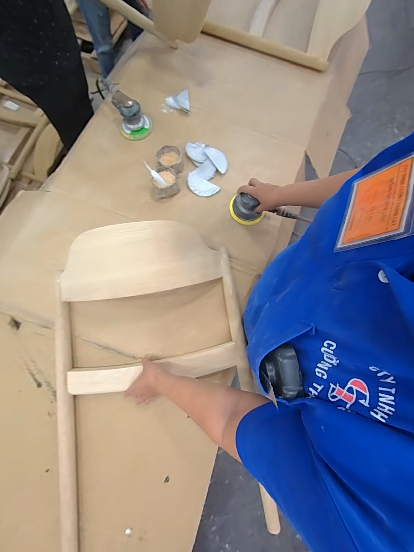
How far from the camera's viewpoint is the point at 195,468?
61.0cm

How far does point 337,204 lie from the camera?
28.7 centimetres

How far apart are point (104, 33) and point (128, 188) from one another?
1.23 m

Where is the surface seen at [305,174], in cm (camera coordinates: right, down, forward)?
(36.6, -37.5, 85.3)

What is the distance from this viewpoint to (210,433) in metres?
0.37

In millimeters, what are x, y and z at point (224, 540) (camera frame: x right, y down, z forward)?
(91, 1354, 1181)

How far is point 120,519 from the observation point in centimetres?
56.4

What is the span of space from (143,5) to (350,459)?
5.216 feet

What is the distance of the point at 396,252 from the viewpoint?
194 mm

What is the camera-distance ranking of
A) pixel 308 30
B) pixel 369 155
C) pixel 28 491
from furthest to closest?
pixel 369 155, pixel 308 30, pixel 28 491

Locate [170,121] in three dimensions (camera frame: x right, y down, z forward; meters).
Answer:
(-0.134, -0.559, 0.835)

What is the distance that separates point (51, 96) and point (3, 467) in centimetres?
113.7

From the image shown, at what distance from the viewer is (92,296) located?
0.58 meters

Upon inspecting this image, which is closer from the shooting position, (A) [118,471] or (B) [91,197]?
(A) [118,471]

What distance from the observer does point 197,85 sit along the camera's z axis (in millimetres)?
846

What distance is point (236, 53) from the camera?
0.90 metres

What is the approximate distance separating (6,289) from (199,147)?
74.9 centimetres

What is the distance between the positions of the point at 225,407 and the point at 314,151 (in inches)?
37.80

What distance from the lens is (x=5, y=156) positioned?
1489 millimetres

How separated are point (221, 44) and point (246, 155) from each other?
1.681ft

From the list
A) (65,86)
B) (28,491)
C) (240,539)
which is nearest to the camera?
(28,491)

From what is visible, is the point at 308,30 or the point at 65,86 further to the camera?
the point at 308,30

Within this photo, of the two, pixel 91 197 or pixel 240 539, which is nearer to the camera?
pixel 91 197
